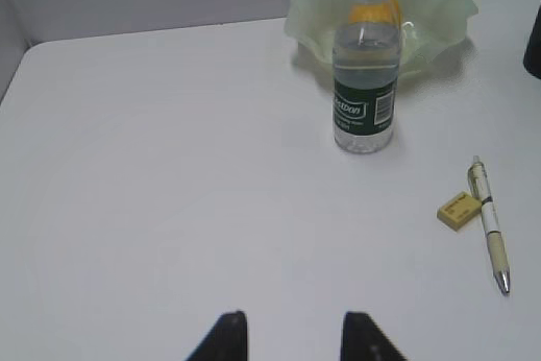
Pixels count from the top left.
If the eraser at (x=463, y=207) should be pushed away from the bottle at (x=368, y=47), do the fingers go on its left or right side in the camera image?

Left.

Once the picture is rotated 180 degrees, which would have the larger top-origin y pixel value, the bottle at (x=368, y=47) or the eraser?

The bottle.

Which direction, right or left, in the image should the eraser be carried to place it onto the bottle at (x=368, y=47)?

Left.

